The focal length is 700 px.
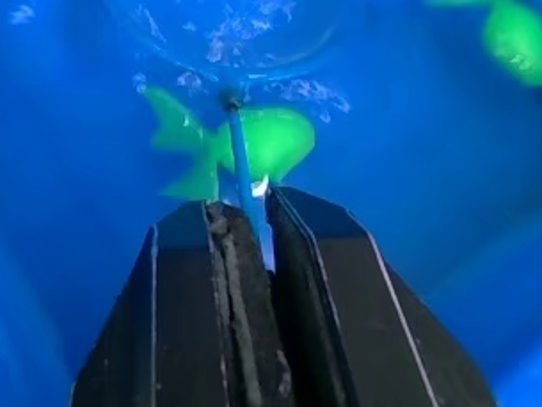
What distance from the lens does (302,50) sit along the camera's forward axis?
0.17 metres

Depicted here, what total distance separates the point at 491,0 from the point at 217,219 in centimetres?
13.2

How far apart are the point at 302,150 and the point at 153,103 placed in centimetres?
3.6

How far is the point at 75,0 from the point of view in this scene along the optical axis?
15.9 centimetres

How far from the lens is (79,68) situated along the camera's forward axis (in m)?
0.15

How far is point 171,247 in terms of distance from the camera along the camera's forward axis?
75 mm

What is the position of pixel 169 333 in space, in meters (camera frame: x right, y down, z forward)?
(-0.009, 0.012, 0.064)

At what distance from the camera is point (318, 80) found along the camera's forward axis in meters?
0.17

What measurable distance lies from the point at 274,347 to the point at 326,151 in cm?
10.5

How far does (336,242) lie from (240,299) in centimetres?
1.2

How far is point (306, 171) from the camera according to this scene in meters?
0.16

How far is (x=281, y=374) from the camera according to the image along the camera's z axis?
0.06 metres

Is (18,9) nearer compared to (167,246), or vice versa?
(167,246)

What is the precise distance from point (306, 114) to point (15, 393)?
0.10m

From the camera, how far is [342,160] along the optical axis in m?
0.17

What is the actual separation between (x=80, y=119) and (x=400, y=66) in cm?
8.1

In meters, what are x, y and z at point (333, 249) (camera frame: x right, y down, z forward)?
(0.006, 0.005, 0.073)

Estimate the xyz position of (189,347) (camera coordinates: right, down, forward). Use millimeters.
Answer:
(-7, 13, 63)

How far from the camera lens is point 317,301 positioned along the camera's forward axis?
0.07 m
